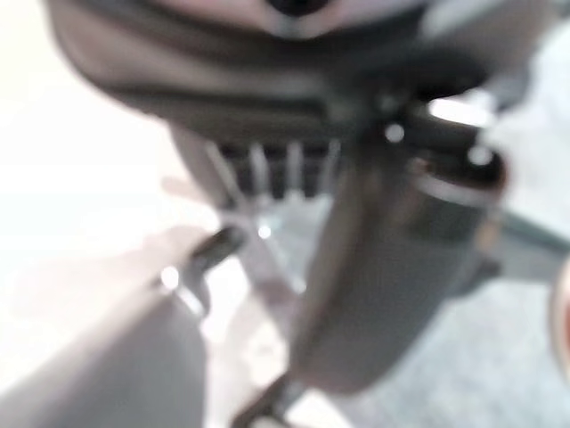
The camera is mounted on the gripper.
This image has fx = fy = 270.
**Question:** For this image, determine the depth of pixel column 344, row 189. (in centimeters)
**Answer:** 6.6

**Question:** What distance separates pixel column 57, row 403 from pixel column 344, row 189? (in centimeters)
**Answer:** 10.6

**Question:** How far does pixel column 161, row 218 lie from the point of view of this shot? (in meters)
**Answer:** 0.531

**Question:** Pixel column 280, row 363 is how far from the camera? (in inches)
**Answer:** 22.0

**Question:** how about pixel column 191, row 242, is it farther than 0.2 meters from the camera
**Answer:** Yes.

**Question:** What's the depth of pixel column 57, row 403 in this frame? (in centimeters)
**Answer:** 8.0

